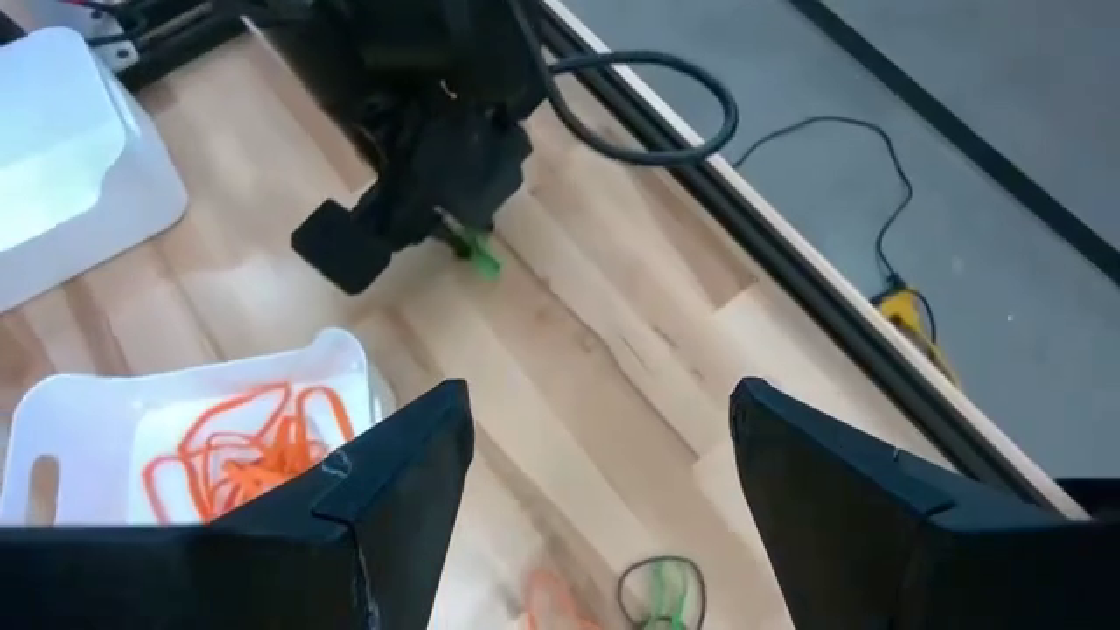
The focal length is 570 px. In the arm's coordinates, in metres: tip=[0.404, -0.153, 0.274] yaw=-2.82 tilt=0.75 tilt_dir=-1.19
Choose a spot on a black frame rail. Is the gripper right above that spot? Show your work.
Black frame rail: pixel (923, 403)
Going straight down, the gripper lands at: (597, 504)
Error right in the picture ≈ 0.215 m
Error up in the picture ≈ 0.061 m
Picture right, in the arm's axes = (cos(yaw), sin(yaw)) = (cos(-2.82), sin(-2.82)) = (-0.949, -0.316)
Picture up, in the arm's axes = (-sin(yaw), cos(yaw)) = (0.316, -0.949)
Move = error right * picture right + error up * picture up = 0.215 * (-0.949, -0.316) + 0.061 * (0.316, -0.949) = (-0.185, -0.126) m
Goal = tip + move = (0.404, -0.153) + (-0.185, -0.126) = (0.219, -0.279) m
Distance to move = sqrt((-0.185)^2 + (-0.126)^2) = 0.224 m
Lined up (within 0.02 m)? 0.224 >= 0.02, so no
